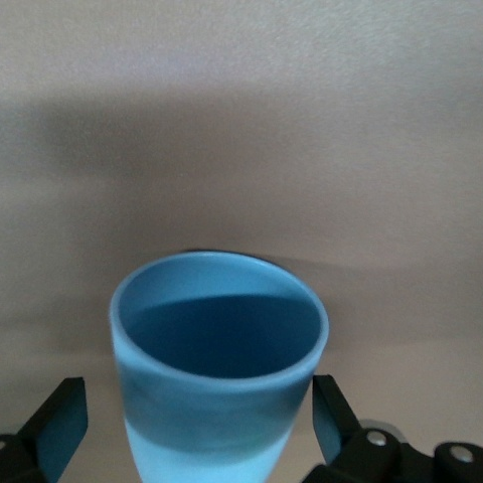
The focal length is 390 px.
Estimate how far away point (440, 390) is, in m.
0.20
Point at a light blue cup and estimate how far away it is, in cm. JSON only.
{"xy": [219, 334], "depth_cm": 18.6}
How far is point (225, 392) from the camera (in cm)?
11.7
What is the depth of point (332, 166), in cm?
15.8
